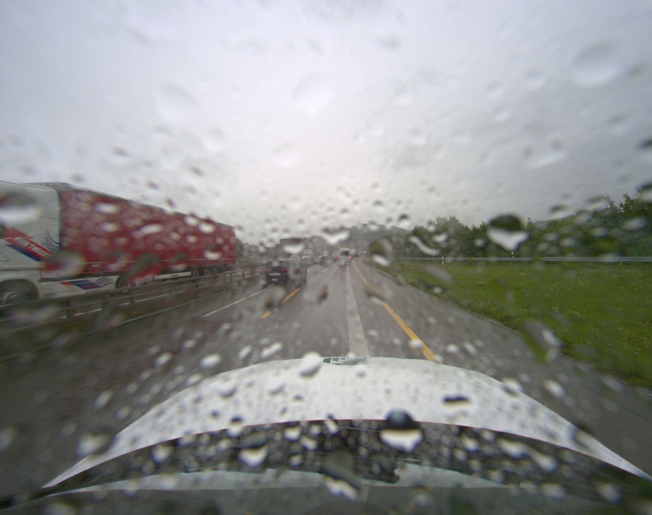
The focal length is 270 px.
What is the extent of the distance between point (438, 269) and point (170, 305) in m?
19.5

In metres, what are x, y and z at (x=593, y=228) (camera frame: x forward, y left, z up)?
(23.34, -24.39, 2.58)

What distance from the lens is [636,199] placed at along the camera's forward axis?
2127 cm

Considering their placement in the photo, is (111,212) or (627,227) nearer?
(111,212)

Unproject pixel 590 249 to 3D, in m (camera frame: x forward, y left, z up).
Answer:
(23.27, -24.03, 0.68)

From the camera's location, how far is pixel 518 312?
6.52 metres

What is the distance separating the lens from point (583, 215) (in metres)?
24.1

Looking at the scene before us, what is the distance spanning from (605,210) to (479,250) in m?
16.6

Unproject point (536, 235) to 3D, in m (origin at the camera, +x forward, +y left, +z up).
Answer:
(31.06, -25.28, 2.60)

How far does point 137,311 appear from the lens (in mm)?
7169

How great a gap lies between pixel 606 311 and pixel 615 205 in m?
25.3

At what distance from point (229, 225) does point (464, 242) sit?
118ft

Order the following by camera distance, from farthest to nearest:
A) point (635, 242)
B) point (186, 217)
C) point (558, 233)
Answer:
point (558, 233) > point (635, 242) > point (186, 217)

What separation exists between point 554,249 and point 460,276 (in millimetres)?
18775

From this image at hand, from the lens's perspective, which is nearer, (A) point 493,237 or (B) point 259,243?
(B) point 259,243

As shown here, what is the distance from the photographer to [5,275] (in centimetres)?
810

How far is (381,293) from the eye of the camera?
34.7 feet

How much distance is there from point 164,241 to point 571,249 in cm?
3379

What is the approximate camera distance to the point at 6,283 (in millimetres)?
8130

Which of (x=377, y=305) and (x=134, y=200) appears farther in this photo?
(x=134, y=200)

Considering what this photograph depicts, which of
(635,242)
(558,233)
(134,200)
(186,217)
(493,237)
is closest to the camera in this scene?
(134,200)

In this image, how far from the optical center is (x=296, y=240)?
12526mm

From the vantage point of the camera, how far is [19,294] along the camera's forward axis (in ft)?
27.3
